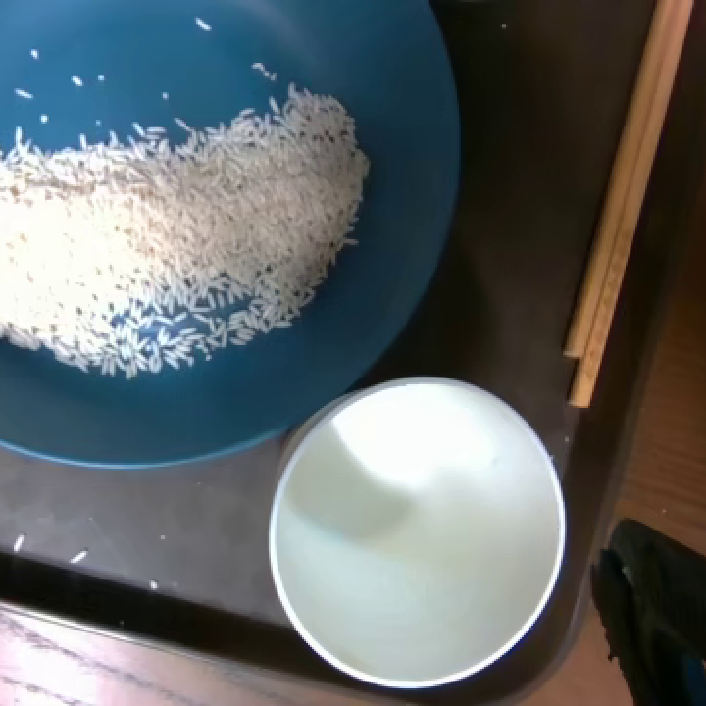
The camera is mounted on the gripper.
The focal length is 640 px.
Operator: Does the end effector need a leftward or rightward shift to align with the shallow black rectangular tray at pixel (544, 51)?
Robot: My answer: right.
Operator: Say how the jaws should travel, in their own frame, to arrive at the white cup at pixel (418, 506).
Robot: The hand-frame displacement from the fingertips to the white cup at pixel (418, 506) is 5.4 centimetres right, 8.2 centimetres down and 12.2 centimetres forward.
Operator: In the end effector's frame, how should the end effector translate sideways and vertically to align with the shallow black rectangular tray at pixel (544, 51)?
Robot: It's 10.7 centimetres right and 7.5 centimetres up in the gripper's frame.
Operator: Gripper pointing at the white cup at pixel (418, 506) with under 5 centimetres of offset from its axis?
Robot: nope
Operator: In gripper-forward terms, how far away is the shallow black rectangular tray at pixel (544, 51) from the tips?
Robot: 21.0 centimetres.
